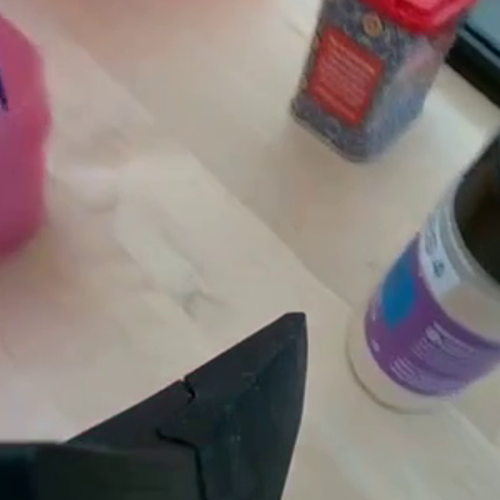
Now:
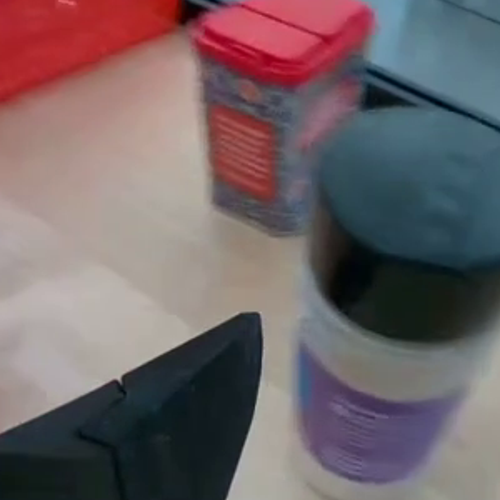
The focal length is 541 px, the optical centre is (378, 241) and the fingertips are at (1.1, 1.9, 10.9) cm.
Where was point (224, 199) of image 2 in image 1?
[307, 114]
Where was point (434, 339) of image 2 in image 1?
out of view
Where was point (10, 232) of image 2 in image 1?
[105, 101]
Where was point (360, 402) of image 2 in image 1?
[449, 328]
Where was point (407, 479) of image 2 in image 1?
[445, 397]
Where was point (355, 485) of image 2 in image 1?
[403, 392]
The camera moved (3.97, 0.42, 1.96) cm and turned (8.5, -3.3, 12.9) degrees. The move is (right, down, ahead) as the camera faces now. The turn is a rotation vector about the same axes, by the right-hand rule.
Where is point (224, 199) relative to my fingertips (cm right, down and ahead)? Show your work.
Same point in image 1: (307, 114)
Lens distortion: small
Corrected for the turn = (307, 114) rotated by (-8.5, 3.3, -12.9) degrees = (323, 211)
Shift in x = 323 - 224 = 99 px
Pixels from centre = 323 - 378 = -55 px
Depth = (focal length * move right - pixels from centre * move ahead) / shift = (541 * 3.97 - (-55) * 1.96) / 99 = (2147.77 - (-107.8)) / 99 = 2255.57 / 99 = 22.8 cm
Right of the camera = (x - centre x) * depth / focal length = (224 - 378) * 22.8 / 541 = -6.5 cm
Down from the camera = (y - centre y) * depth / focal length = (199 - 241) * 22.8 / 541 = -1.8 cm
From the fingertips = (right, down, depth) - fingertips = (-6.5, -1.8, 22.8) - (1.1, 1.9, 10.9) = (-7.6, -3.7, 11.9) cm
Is that point where the fingertips would close? no
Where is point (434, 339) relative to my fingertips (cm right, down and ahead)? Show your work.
Same point in image 1: out of view, so can't triangulate
Depth ≈ 9.6 cm
Right of the camera = (x - centre x) * depth / focal length = (434 - 378) * 9.6 / 541 = 1.0 cm
Down from the camera = (y - centre y) * depth / focal length = (339 - 241) * 9.6 / 541 = 1.7 cm
From the fingertips = (right, down, depth) - fingertips = (1.0, 1.7, 9.6) - (1.1, 1.9, 10.9) = (-0.1, -0.2, -1.3) cm
Is that point where the fingertips would close? yes
